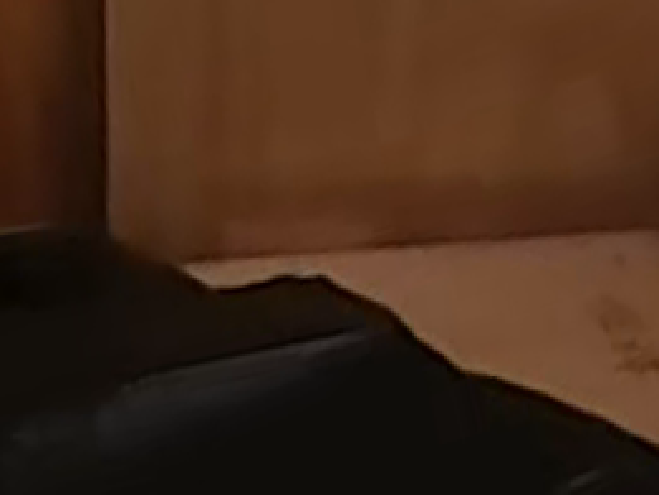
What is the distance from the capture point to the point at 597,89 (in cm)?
72.0

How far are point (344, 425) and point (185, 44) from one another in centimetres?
20.3

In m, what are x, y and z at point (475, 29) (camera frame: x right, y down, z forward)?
(0.054, -0.080, 0.701)

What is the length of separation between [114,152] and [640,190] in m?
0.202

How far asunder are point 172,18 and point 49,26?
5.3 centimetres

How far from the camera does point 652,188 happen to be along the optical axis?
0.740 meters

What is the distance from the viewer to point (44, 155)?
742 millimetres

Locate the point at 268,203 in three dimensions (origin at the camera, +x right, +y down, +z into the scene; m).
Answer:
(-0.023, -0.017, 0.723)

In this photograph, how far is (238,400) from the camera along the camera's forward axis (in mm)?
549

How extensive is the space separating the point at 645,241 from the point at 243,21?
174 mm

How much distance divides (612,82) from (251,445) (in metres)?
0.247

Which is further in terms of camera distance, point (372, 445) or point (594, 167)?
point (594, 167)

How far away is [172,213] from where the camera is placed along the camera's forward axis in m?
0.723

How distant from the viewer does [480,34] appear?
702 millimetres

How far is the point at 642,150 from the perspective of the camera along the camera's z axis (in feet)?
2.399

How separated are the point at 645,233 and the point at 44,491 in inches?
11.38

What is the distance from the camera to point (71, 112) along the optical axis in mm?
733

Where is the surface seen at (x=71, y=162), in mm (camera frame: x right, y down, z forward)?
(-99, -32, 742)

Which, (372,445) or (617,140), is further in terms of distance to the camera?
(617,140)

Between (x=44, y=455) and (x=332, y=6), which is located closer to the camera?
(x=44, y=455)

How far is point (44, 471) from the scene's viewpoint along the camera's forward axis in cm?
53.6
